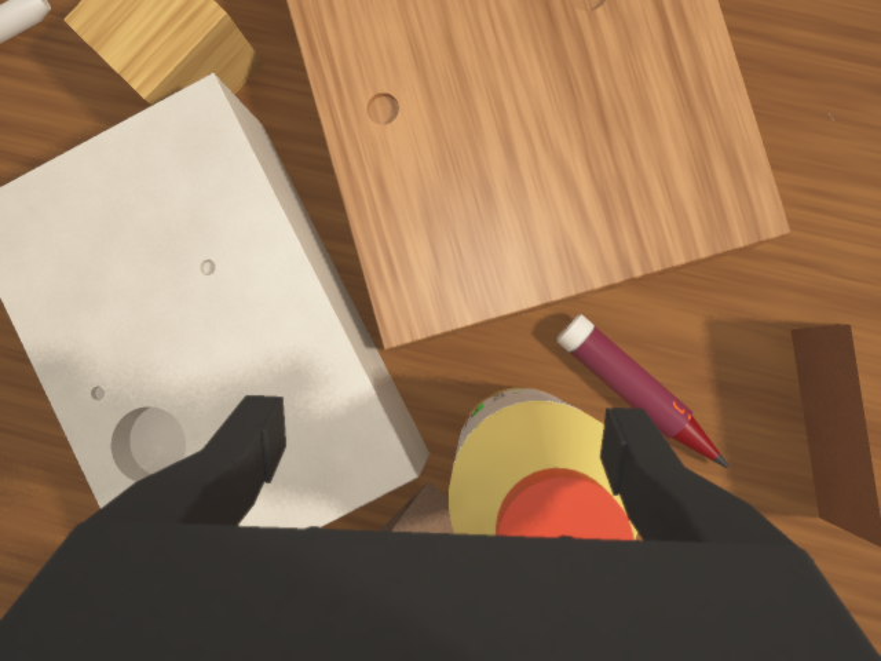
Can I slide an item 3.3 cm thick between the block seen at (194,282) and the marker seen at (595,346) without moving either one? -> yes
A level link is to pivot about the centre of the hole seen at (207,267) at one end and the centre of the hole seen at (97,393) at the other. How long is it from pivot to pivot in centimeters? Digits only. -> 6.2
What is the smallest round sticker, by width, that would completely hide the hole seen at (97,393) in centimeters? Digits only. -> 0.5
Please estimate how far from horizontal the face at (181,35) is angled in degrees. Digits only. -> 0
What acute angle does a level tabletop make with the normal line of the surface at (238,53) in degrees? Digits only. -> 0
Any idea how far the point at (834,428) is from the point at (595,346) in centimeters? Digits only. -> 9.9
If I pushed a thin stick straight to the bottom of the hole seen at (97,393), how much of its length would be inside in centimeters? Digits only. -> 0.3
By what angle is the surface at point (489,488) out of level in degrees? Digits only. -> 64
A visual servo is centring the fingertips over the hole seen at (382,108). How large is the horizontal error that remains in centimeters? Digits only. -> 11.7
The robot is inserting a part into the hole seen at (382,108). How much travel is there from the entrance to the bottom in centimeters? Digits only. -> 0.4
